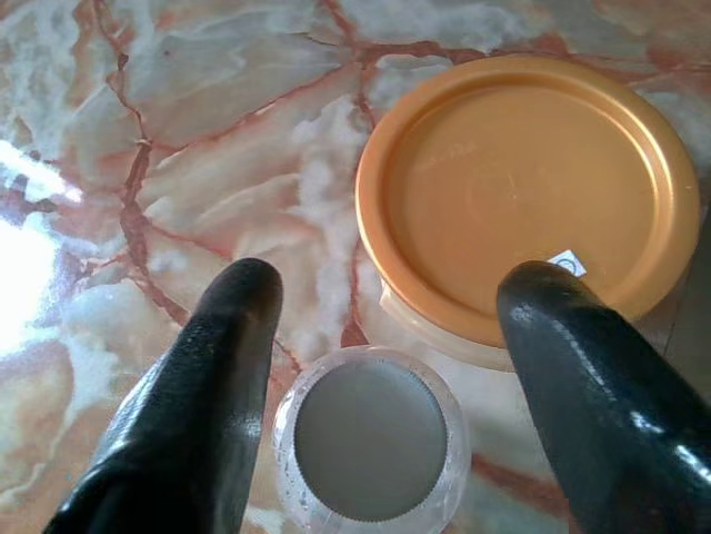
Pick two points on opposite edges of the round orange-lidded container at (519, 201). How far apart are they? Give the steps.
Actual size ≈ 12.5 cm
Endpoints: (371, 258), (681, 141)
Size in pixels = sqrt((681 - 371)^2 + (258 - 141)^2) = 331 px
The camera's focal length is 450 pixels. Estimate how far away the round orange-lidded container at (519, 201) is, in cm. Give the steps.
Depth = focal length * actual size / size in pixels = 450 * 12.5 / 331 = 17.0 cm
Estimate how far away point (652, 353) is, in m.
0.065
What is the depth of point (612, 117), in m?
0.181
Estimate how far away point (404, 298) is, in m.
0.163
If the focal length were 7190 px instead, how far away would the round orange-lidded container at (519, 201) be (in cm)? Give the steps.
Depth = focal length * actual size / size in pixels = 7190 * 12.5 / 331 = 271.5 cm
